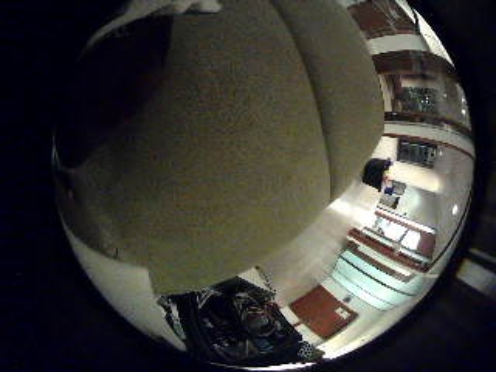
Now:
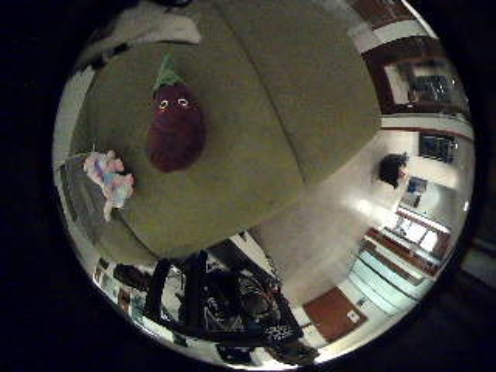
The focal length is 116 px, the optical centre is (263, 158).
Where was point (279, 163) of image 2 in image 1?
[315, 174]
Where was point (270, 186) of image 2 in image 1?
[298, 210]
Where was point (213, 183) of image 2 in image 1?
[204, 218]
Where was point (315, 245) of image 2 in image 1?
[303, 249]
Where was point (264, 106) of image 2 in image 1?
[302, 79]
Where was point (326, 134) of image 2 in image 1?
[356, 135]
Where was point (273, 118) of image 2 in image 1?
[313, 102]
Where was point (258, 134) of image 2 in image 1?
[293, 123]
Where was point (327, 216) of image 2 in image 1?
[316, 220]
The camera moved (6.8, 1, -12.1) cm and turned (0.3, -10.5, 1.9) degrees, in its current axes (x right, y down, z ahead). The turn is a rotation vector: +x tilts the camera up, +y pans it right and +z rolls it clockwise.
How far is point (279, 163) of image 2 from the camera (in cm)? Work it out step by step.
Match in image 1: (315, 174)
Lens distortion: small
Without the rotation = (315, 174) rotated by (-0.3, 10.5, -1.9) degrees = (344, 174)
Disparity in x = 344 - 279 = 65 px
Pixels from centre = 344 - 263 = 81 px
Depth = (focal length × move right - pixels from centre × move ahead) / disparity = (116 × 6.8 - 81 × (-12.1)) / 65 = (788.8 - (-980.1)) / 65 = 1768.9 / 65 = 27.2 cm
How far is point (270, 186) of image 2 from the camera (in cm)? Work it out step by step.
Match in image 1: (298, 210)
Lens distortion: small
Without the rotation = (298, 210) rotated by (-0.3, 10.5, -1.9) degrees = (325, 213)
Disparity in x = 325 - 270 = 55 px
Pixels from centre = 325 - 263 = 62 px
Depth = (focal length × move right - pixels from centre × move ahead) / disparity = (116 × 6.8 - 62 × (-12.1)) / 55 = (788.8 - (-750.2)) / 55 = 1539 / 55 = 28.0 cm
